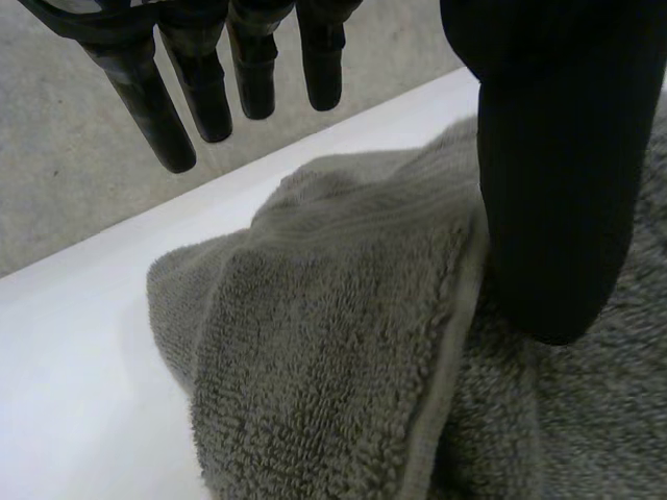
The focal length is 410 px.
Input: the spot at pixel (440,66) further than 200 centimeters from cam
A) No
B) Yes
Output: A) No
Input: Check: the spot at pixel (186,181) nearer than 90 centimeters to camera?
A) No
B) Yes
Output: B) Yes
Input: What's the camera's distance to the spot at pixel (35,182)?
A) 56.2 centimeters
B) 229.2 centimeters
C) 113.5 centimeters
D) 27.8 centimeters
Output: A) 56.2 centimeters
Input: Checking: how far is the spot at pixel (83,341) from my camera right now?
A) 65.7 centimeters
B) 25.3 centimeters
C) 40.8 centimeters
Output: C) 40.8 centimeters
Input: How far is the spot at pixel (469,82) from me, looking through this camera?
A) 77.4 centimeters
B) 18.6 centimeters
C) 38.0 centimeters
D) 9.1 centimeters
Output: A) 77.4 centimeters
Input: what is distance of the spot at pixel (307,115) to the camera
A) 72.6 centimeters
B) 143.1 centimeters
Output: A) 72.6 centimeters
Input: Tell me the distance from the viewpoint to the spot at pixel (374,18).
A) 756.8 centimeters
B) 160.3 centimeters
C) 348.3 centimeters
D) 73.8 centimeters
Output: D) 73.8 centimeters
